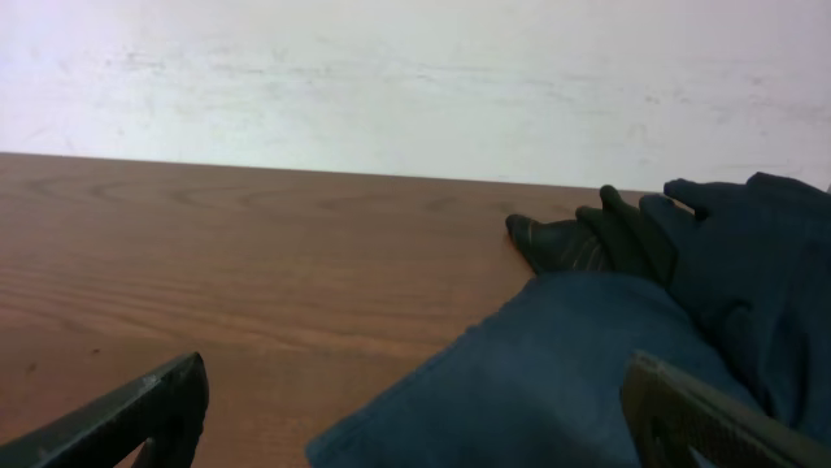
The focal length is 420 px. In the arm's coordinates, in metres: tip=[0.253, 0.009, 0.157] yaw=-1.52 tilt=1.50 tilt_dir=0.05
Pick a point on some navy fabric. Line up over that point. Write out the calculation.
Navy fabric: at (610, 351)
Going straight down, the gripper lands: below the image
Offset right in the image ≈ 0.142 m
Offset up in the image ≈ 0.157 m
Image right, in the arm's axes = (cos(yaw), sin(yaw)) = (cos(-1.52), sin(-1.52)) = (0.051, -0.999)
Image up, in the arm's axes = (-sin(yaw), cos(yaw)) = (0.999, 0.051)
Move = offset right · image right + offset up · image up = 0.142 · (0.051, -0.999) + 0.157 · (0.999, 0.051) = (0.164, -0.134) m
Goal = tip + move = (0.253, 0.009) + (0.164, -0.134) = (0.417, -0.125) m
Length of the move = √(0.164² + (-0.134)²) = 0.212 m
Lined up already (within 0.02 m)? 0.212 ≥ 0.02, so no
